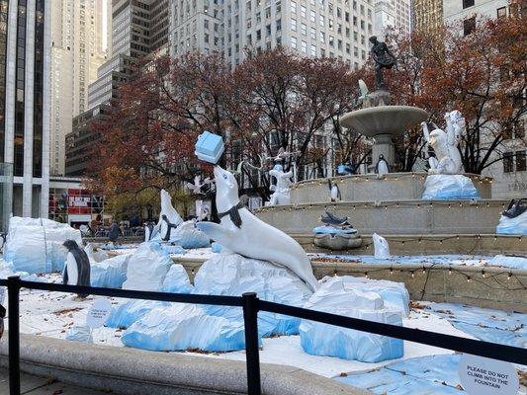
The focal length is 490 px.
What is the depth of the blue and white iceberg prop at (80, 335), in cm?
605.1
